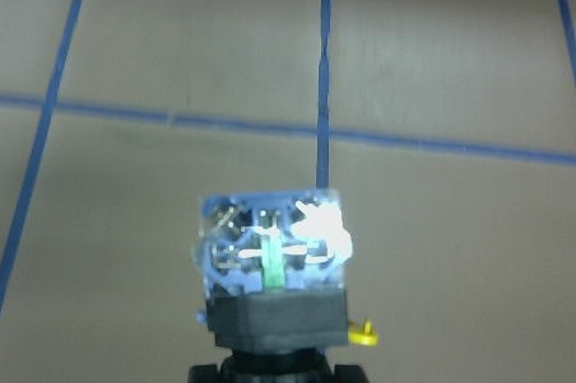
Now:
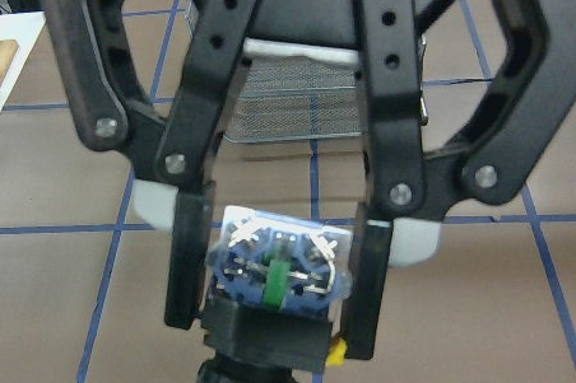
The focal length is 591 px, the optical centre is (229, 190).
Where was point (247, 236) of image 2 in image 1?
moved
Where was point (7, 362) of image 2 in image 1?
out of view
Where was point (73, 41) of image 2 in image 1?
moved
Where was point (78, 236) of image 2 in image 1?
out of view
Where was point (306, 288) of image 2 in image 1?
moved
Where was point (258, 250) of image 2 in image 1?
moved
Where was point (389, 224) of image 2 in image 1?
moved
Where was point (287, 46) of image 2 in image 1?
moved
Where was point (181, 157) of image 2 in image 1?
moved
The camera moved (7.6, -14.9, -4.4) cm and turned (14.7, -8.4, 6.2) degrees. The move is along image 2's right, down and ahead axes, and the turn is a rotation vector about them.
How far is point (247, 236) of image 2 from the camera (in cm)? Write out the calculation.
In image 1: it moved, so can't triangulate
Depth by eye ≈ 15.8 cm
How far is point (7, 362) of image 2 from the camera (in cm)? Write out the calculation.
In image 1: out of view, so can't triangulate
Depth by eye ≈ 62.5 cm
